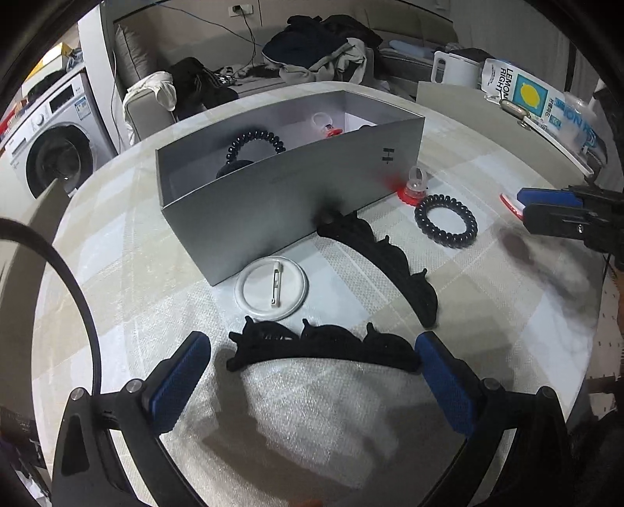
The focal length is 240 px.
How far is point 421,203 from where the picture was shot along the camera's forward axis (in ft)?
0.540

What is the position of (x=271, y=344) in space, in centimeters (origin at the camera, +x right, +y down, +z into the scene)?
(-2.0, 3.8, 11.1)

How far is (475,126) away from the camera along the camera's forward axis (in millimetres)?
287

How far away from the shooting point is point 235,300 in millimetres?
133

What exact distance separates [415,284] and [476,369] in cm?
6.1

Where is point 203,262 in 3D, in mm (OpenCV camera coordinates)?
(-60, -2, 123)

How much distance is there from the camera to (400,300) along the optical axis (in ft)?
0.415

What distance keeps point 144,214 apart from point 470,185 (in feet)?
1.068

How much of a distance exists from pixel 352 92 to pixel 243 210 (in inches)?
6.58

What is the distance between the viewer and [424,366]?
0.093 meters

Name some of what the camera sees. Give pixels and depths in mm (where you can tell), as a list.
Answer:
- white pin badge [272, 289]: 134 mm
- red-based clear ring [326, 125]
- black coil hair tie [256, 146]
- lemon-print bag [527, 94]
- grey open box [273, 187]: 117 mm
- white kettle [456, 68]

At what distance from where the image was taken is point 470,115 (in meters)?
0.284

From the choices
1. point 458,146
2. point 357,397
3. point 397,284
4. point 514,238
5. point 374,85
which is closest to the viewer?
point 357,397

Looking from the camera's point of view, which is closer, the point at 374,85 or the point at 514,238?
the point at 514,238

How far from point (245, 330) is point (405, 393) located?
0.281ft

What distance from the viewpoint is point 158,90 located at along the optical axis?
24.02 inches

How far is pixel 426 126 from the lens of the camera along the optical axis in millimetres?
278

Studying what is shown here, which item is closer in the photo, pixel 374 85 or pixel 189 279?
pixel 189 279
